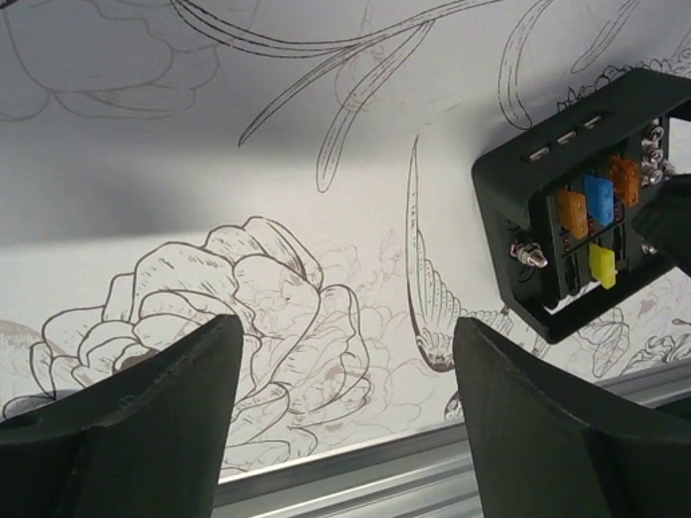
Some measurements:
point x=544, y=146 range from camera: 194mm
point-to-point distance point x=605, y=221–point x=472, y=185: 53mm
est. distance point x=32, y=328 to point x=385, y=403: 155mm
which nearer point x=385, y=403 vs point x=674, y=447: point x=674, y=447
